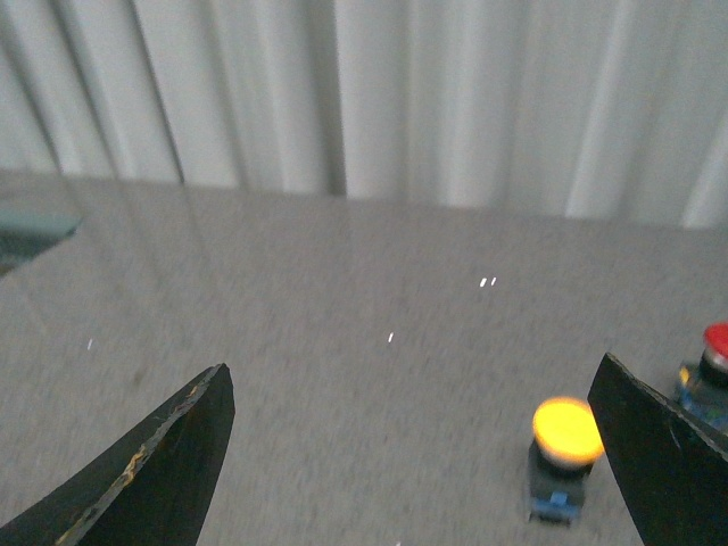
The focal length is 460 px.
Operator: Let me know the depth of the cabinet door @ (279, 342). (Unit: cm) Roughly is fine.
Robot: No cabinet door in this image.
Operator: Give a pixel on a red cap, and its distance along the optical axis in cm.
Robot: (717, 342), 28 centimetres
